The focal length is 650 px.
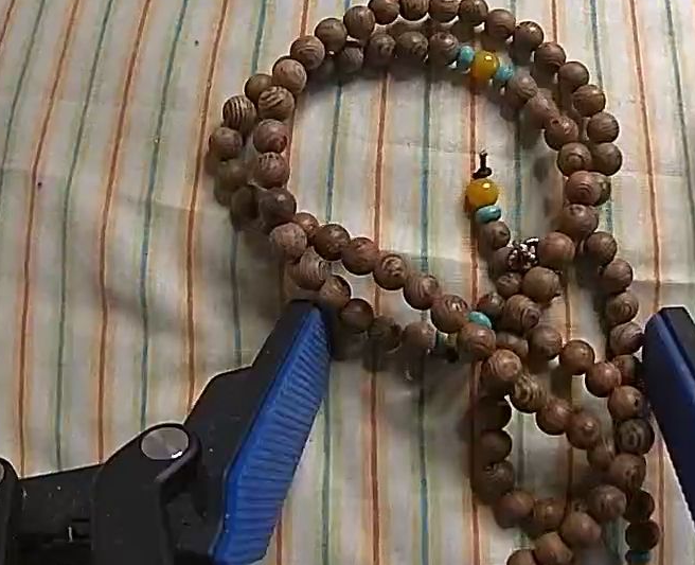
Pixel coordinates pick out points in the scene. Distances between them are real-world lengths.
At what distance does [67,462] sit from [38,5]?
0.10 meters

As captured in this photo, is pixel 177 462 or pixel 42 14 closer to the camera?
pixel 177 462

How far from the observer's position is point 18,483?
8.0 cm

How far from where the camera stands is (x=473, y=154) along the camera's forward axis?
0.415 feet

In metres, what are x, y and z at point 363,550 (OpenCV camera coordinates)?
(0.001, 0.052, 0.119)

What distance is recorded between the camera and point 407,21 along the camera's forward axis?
129 millimetres

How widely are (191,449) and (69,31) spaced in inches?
4.01

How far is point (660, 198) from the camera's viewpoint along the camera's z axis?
123mm

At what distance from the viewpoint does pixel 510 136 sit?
0.13m

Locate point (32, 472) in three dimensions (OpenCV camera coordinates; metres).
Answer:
(-0.067, 0.042, 0.123)

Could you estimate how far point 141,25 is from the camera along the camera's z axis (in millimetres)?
133

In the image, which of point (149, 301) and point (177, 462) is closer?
point (177, 462)

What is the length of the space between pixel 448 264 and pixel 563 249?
0.072 ft

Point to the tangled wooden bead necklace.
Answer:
[459, 246]

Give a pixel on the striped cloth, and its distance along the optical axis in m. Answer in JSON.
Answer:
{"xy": [3, 13], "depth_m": 0.135}

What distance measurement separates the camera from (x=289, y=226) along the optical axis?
4.74 inches

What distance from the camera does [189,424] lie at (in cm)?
9.1

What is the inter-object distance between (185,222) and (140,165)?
0.052 ft
